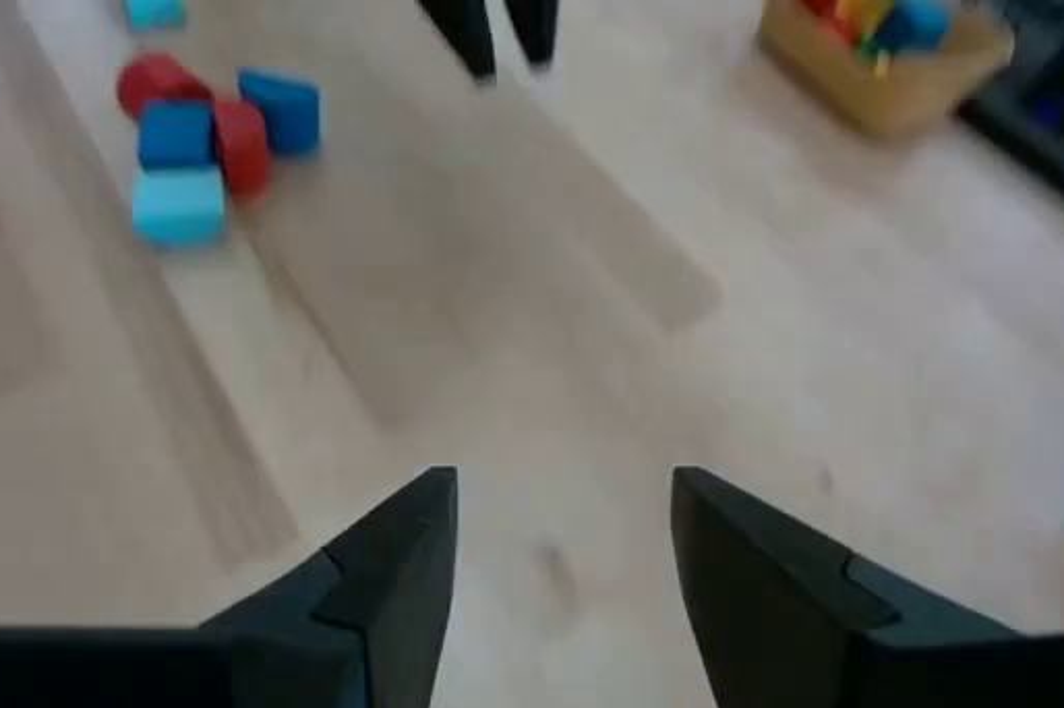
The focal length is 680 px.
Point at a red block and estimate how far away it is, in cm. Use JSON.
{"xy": [154, 75], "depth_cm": 32.4}
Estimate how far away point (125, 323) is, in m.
0.27
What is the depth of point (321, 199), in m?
0.33
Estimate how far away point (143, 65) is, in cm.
32.6
